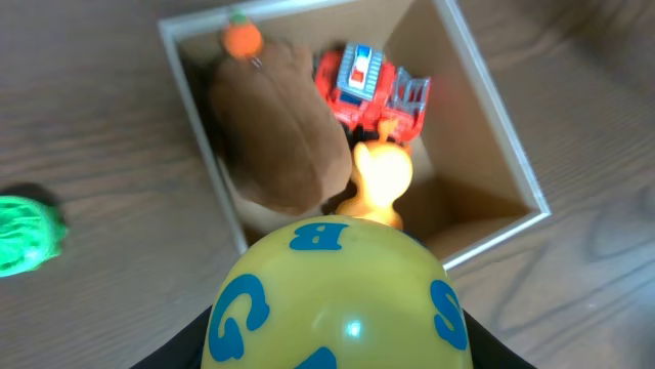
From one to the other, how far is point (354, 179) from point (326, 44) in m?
0.11

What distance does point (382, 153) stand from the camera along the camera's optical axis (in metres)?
0.24

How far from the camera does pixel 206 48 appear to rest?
7.77 inches

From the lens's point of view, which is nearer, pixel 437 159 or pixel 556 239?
pixel 437 159

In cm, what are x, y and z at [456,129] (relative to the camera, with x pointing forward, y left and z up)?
(25.9, -9.9, 4.3)

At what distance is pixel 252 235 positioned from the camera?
0.27m

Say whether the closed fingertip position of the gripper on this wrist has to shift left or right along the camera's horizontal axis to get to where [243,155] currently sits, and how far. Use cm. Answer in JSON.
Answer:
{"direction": "left", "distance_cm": 5.1}

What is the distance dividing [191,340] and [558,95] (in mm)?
429

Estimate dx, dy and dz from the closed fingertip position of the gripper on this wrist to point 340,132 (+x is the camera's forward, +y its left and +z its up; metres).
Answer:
(0.119, -0.007, 0.067)

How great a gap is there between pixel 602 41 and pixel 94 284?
57.1 centimetres

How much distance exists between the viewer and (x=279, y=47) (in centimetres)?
20.4

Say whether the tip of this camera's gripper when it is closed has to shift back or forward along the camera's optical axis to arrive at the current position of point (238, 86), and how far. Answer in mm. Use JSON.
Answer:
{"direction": "forward", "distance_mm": 95}

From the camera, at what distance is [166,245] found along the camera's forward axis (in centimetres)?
25.3

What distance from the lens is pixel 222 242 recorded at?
10.32 inches

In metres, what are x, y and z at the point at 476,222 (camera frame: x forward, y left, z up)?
(0.263, -0.116, -0.030)

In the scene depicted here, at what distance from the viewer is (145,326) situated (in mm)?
241

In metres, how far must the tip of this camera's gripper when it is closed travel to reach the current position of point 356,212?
0.14

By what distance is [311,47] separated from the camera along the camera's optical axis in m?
0.26

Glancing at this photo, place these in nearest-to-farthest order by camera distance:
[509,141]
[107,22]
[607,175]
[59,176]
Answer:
[509,141] → [59,176] → [107,22] → [607,175]

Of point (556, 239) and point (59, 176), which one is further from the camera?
point (556, 239)

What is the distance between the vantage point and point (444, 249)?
0.22m

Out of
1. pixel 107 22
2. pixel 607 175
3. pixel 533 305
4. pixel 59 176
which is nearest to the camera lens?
pixel 59 176

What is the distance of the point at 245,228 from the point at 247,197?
5.7 centimetres

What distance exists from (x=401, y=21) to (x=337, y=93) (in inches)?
3.73

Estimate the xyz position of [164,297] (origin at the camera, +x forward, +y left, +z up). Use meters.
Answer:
(0.247, 0.124, -0.084)

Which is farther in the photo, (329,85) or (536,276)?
(536,276)

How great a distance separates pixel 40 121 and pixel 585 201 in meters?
0.50
